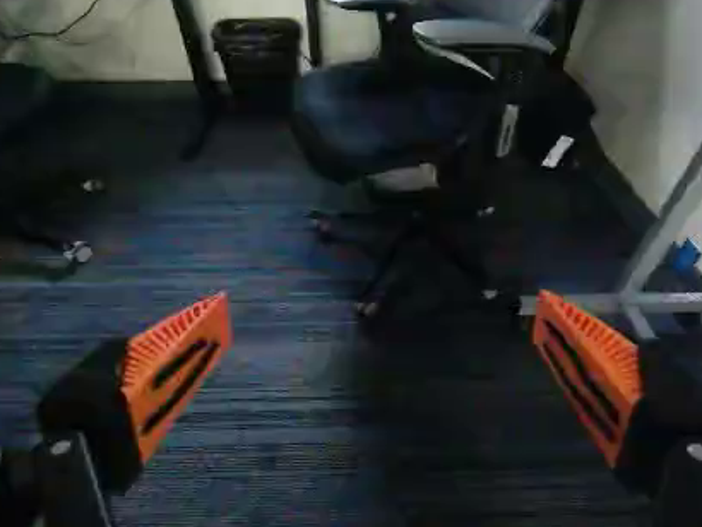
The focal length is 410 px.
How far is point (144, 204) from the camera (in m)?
1.49
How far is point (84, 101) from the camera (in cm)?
205.8
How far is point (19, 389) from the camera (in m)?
0.97
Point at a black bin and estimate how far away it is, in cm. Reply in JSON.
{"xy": [261, 59], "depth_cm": 179.9}
